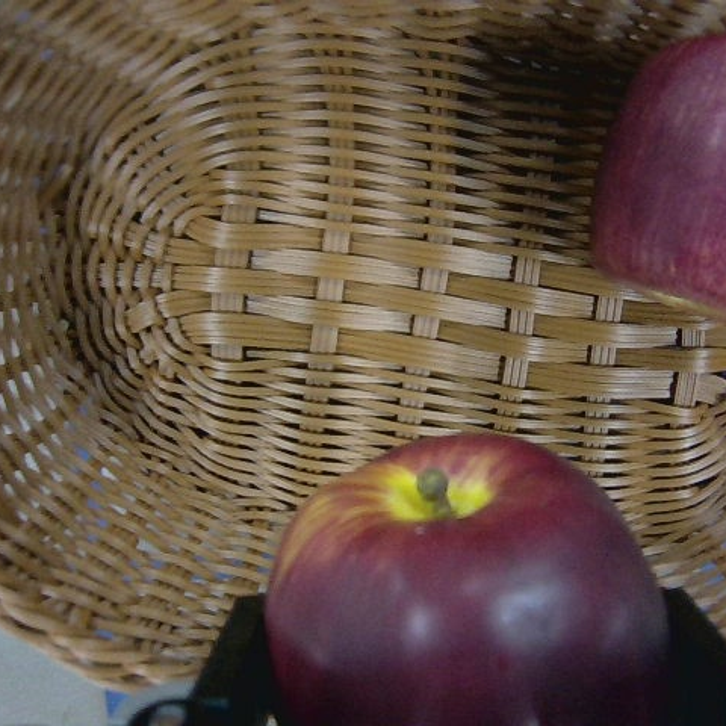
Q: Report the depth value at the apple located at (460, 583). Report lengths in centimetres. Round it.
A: about 12 cm
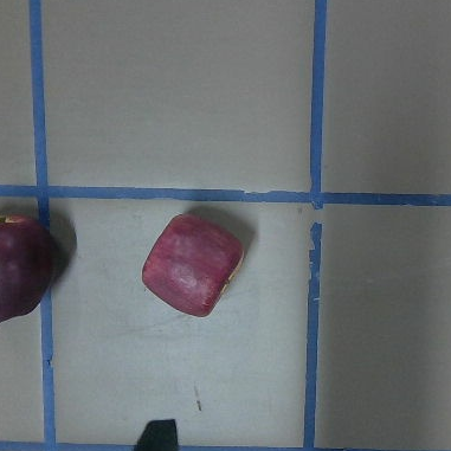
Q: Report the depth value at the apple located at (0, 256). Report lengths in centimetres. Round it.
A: about 42 cm
